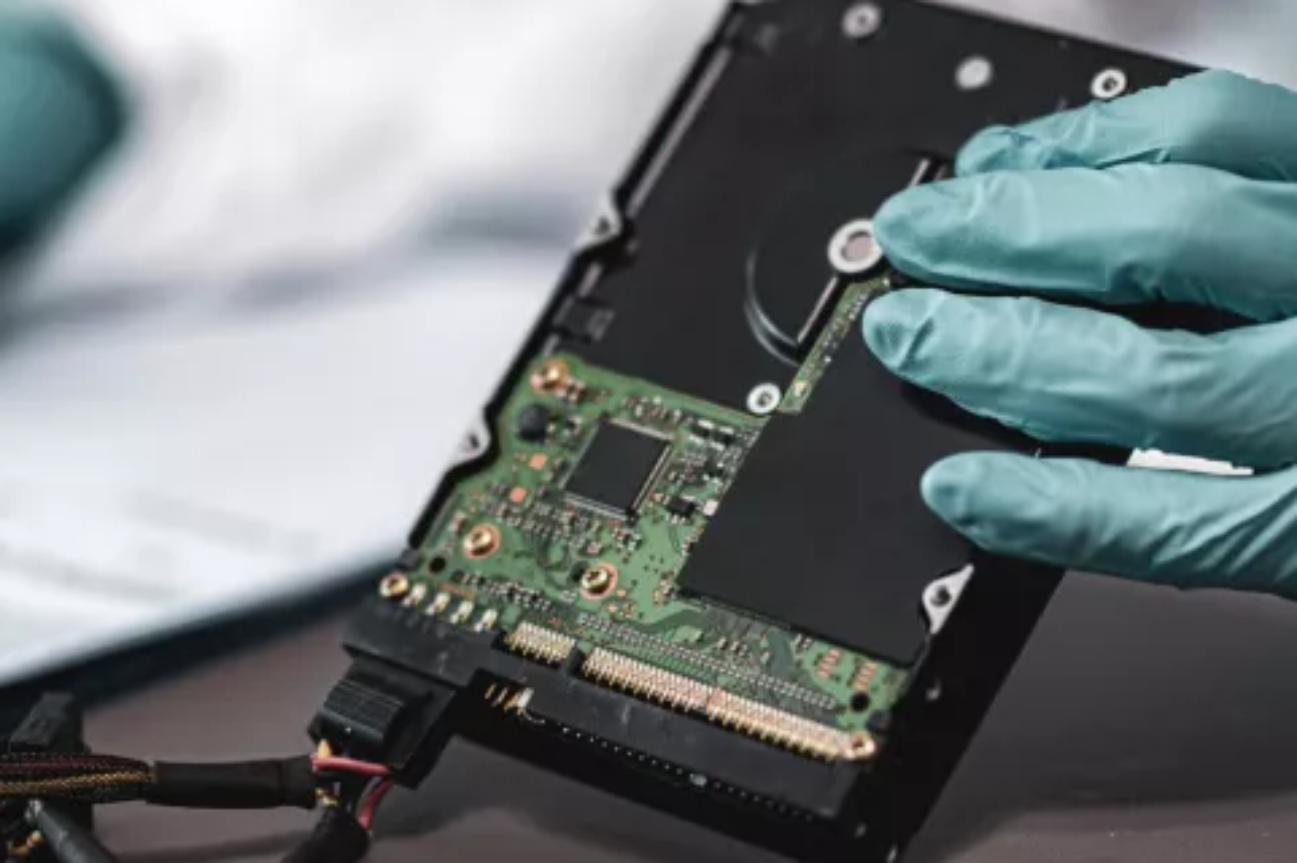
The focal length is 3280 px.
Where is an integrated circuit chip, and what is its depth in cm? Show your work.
Position in the image: (616, 467)
Opposite edges: (572, 500), (653, 432)
Size in the image = sqrt((653 - 572)**2 + (500 - 432)**2) = 106 px
True size ~ 1.7 cm
Depth = focal length * true size / size in the image = 3280 * 1.7 / 106 = 52.6 cm
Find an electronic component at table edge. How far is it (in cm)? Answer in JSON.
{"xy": [737, 459], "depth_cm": 52.4}
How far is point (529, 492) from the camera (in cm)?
53.8
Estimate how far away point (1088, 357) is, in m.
0.506
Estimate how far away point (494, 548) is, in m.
0.534
